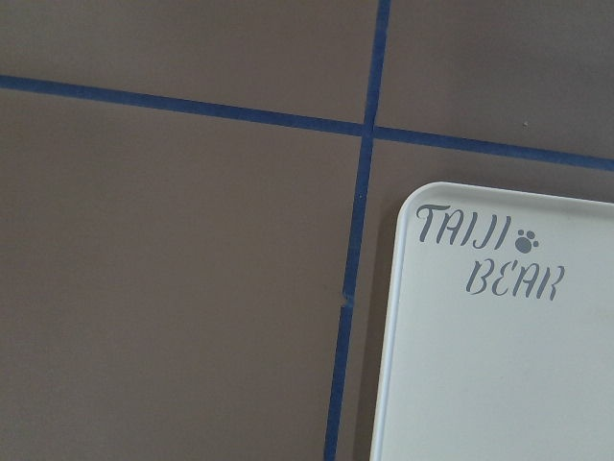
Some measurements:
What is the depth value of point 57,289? 341 millimeters
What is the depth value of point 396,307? 356 millimeters
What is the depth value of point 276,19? 348 millimeters
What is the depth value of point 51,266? 340 millimeters
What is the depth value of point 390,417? 357 millimeters
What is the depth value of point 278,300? 352 millimeters
